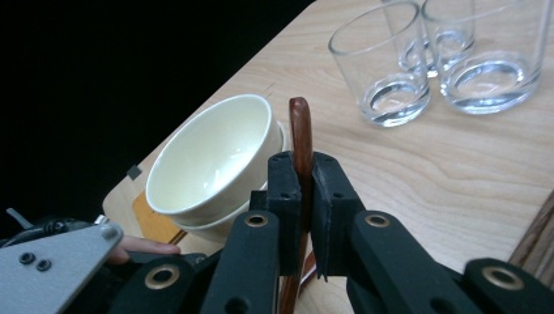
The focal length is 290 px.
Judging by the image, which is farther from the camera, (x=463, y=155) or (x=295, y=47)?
(x=295, y=47)

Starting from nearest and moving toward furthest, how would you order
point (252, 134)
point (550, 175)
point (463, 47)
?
point (550, 175) → point (463, 47) → point (252, 134)

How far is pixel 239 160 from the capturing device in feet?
0.900

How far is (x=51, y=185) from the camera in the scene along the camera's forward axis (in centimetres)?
71.3

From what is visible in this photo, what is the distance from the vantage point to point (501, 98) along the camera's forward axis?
0.689ft

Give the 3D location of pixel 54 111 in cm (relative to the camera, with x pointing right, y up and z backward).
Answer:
(-54.8, 11.1, -69.5)

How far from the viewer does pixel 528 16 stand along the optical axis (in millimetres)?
169

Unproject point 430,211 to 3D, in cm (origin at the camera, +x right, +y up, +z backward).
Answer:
(10.5, -3.7, -19.2)

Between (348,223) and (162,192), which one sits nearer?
(348,223)

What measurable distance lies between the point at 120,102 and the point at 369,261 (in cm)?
90.1

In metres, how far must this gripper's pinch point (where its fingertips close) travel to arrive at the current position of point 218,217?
0.099

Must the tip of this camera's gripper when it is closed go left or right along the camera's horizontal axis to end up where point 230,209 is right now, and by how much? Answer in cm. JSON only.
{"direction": "left", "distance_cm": 3.9}

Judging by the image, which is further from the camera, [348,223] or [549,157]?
[549,157]

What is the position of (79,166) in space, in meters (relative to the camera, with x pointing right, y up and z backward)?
(-0.524, -0.026, -0.750)

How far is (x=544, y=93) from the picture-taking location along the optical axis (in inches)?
8.21

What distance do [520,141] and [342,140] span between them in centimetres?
13.5

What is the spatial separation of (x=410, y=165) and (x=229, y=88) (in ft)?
1.273

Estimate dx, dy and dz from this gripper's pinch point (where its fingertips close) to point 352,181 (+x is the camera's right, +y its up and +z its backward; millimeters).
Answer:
(56, -14, -131)

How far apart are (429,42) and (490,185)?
4.39 inches

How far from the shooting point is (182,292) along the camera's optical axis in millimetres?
51

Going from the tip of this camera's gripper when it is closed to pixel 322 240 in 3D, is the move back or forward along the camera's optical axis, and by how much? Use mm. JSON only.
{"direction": "back", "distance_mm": 31}

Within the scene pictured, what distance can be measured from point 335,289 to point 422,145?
0.133 meters

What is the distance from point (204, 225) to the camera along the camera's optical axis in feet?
0.646

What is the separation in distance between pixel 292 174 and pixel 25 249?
119mm

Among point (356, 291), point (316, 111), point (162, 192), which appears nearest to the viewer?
point (356, 291)

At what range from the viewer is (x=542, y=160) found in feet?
0.585

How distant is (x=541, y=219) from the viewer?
0.508 feet
